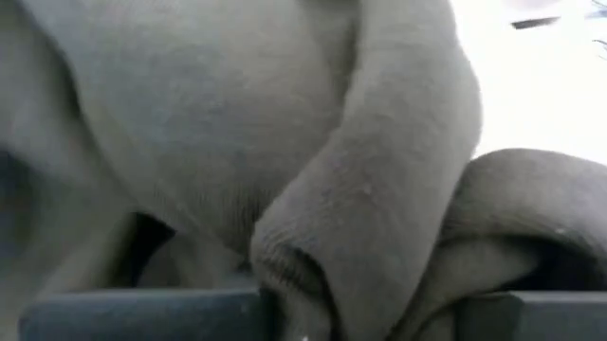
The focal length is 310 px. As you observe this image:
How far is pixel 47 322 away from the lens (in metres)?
0.035

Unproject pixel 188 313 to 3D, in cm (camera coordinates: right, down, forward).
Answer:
(-1.3, 1.6, 3.5)

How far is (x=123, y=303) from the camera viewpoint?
35 mm

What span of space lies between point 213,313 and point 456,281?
47 millimetres

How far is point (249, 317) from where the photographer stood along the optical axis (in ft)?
0.118

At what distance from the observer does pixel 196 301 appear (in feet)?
0.116

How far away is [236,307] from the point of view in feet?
0.115

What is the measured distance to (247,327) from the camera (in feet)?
0.118

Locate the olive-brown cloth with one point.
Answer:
(360, 237)

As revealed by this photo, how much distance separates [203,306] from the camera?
0.035m

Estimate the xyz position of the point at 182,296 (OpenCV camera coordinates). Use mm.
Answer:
(-14, 14, 36)

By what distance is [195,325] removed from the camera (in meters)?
0.036
